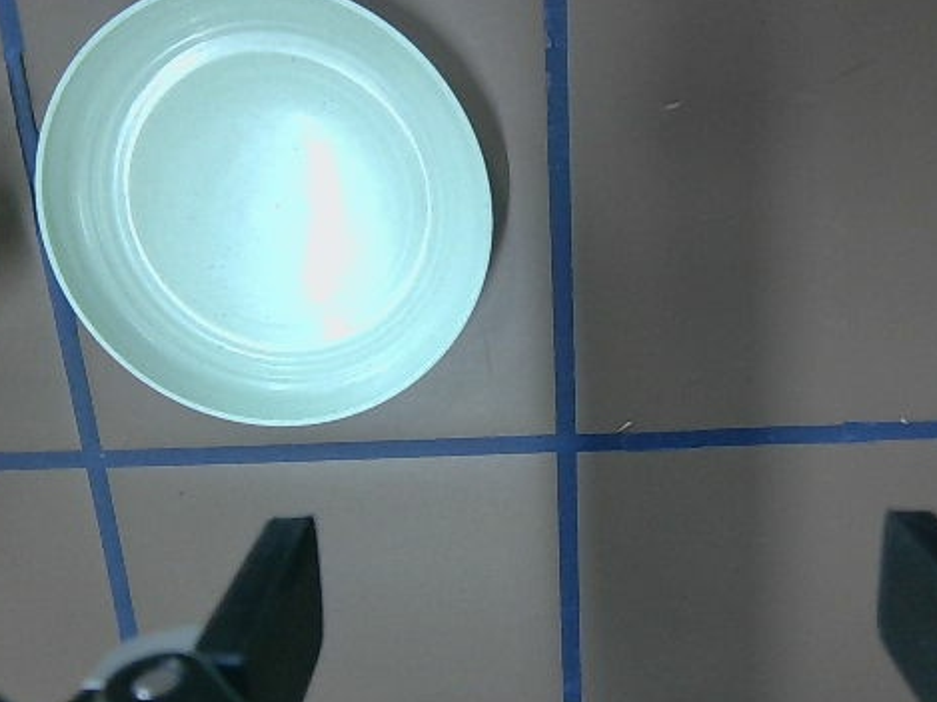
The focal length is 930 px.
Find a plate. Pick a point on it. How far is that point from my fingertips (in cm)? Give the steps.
Where the fingertips would meet: pixel (598, 531), depth ~ 15.9 cm
Plate: pixel (264, 209), depth ~ 42.6 cm
Ahead = object depth - fingertip depth = 42.6 - 15.9 = 26.7 cm
Right of the fingertips ~ -13.3 cm
Down from the fingertips ~ -8.2 cm
Distance = sqrt(ahead**2 + right**2 + down**2) = sqrt(26.7**2 + (-13.3)**2 + (-8.2)**2) = 30.9 cm
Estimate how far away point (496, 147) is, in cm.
42.1
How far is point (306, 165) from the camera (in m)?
0.419
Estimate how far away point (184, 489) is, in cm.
47.9
